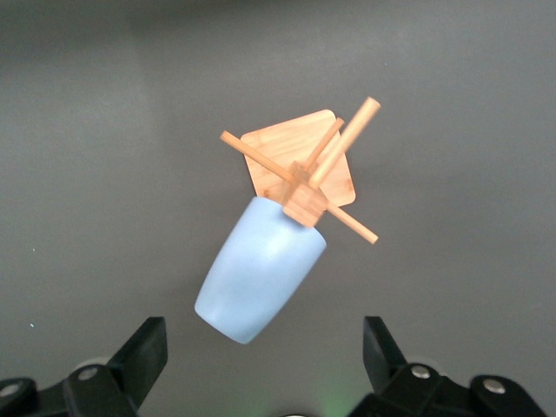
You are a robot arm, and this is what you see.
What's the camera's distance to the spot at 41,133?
Around 57.2 centimetres
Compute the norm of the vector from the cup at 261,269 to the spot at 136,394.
Around 14.2 centimetres
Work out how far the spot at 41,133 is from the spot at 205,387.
Around 55.5 centimetres
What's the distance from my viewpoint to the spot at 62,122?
Around 56.8 centimetres
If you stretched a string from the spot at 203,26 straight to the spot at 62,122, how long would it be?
Around 28.9 centimetres
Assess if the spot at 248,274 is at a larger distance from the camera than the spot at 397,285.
Nope
